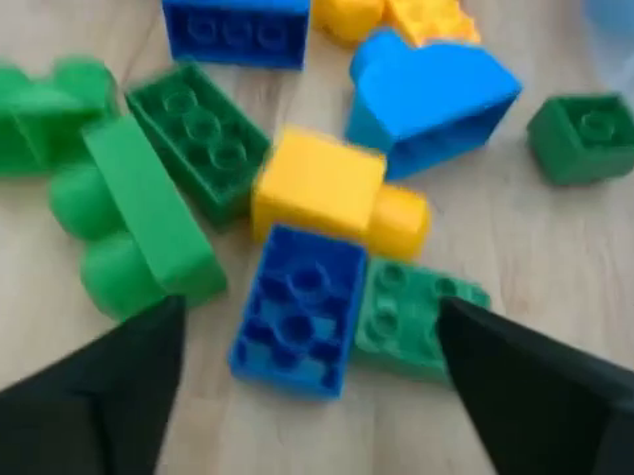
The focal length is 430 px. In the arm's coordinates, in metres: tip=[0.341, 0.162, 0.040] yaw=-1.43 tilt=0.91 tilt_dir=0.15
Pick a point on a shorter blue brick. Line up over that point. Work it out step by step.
Shorter blue brick: at (234, 32)
Spot straight below the gripper: (313, 330)
Gap right in the picture ≈ -0.029 m
Gap up in the picture ≈ 0.136 m
Picture right, in the arm's axes = (cos(yaw), sin(yaw)) = (cos(-1.43), sin(-1.43)) = (0.140, -0.990)
Picture up, in the arm's axes = (-sin(yaw), cos(yaw)) = (0.990, 0.140)
Move = gap right · picture right + gap up · picture up = -0.029 · (0.140, -0.990) + 0.136 · (0.990, 0.140) = (0.131, 0.048) m
Goal = tip + move = (0.341, 0.162) + (0.131, 0.048) = (0.472, 0.210) m
Length of the move = √(0.131² + 0.048²) = 0.140 m
Already lined up (within 0.02 m)? 0.140 ≥ 0.02, so no
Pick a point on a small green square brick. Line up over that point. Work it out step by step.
Small green square brick: at (395, 343)
Spot straight below the gripper: (313, 330)
Gap right in the picture ≈ 0.025 m
Gap up in the picture ≈ -0.002 m
Picture right, in the arm's axes = (cos(yaw), sin(yaw)) = (cos(-1.43), sin(-1.43)) = (0.140, -0.990)
Picture up, in the arm's axes = (-sin(yaw), cos(yaw)) = (0.990, 0.140)
Move = gap right · picture right + gap up · picture up = 0.025 · (0.140, -0.990) + (-0.002) · (0.990, 0.140) = (0.002, -0.025) m
Goal = tip + move = (0.341, 0.162) + (0.002, -0.025) = (0.343, 0.137) m
Length of the move = √(0.002² + (-0.025)²) = 0.025 m
Already lined up (within 0.02 m)? 0.025 ≥ 0.02, so no
